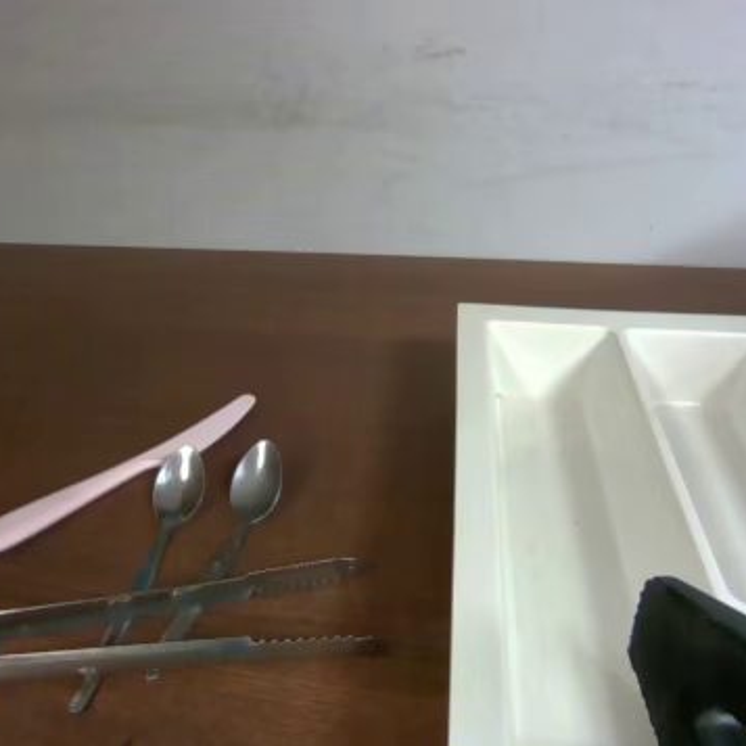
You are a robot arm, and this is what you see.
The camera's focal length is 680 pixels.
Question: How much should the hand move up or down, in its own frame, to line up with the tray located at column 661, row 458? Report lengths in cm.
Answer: 9.4 cm down.

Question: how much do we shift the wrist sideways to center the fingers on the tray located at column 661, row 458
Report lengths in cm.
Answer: 15.5 cm to the right.

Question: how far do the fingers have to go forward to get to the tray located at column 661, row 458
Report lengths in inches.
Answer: 7.4 in.

